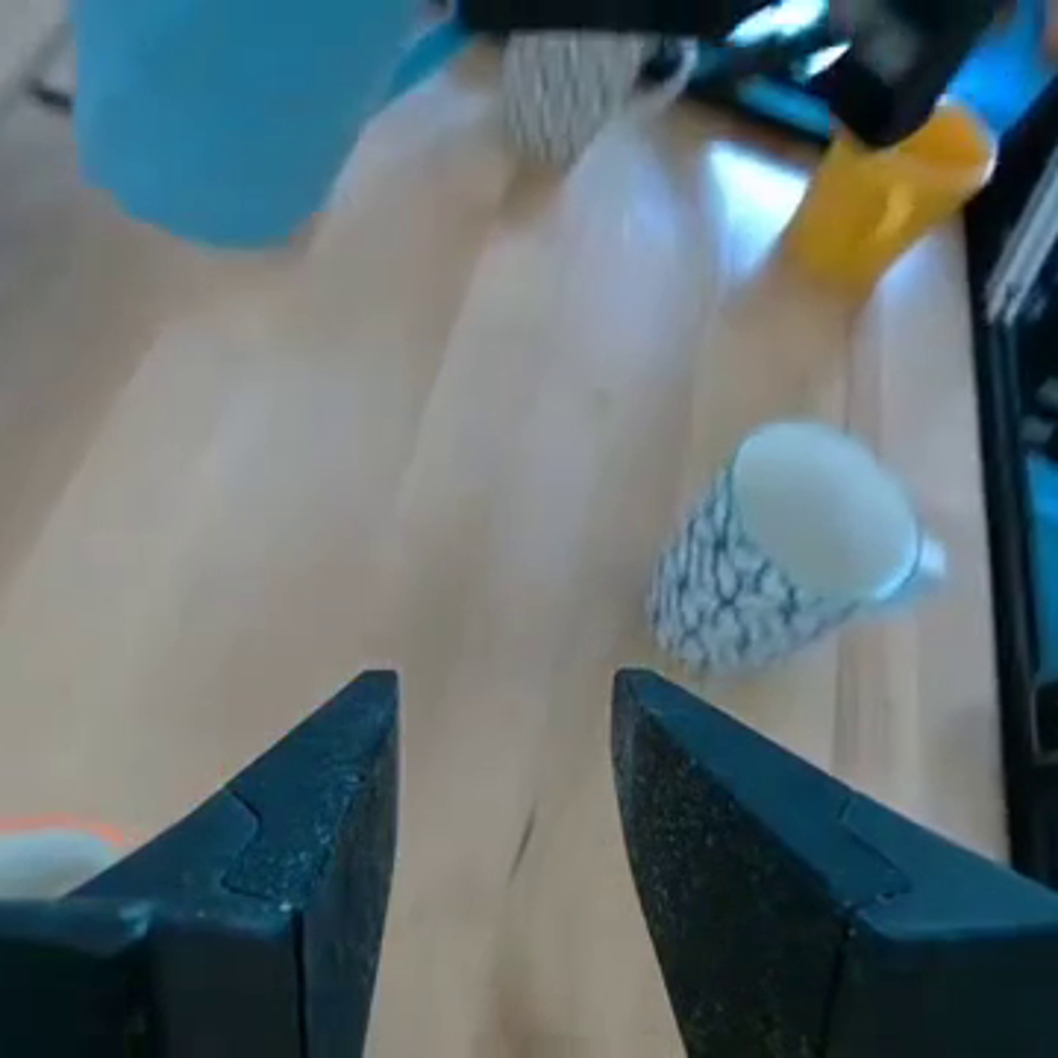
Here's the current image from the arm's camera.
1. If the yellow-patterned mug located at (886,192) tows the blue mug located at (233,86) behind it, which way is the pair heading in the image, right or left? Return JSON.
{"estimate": "right"}
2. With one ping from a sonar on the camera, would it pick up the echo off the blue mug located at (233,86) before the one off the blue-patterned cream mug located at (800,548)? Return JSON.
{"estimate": "yes"}
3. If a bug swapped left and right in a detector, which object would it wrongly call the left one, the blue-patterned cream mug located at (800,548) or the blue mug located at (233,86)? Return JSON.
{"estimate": "the blue-patterned cream mug"}
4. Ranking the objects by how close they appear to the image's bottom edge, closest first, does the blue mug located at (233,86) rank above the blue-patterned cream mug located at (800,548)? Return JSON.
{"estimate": "no"}
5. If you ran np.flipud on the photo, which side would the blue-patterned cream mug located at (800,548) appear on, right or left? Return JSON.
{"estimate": "right"}
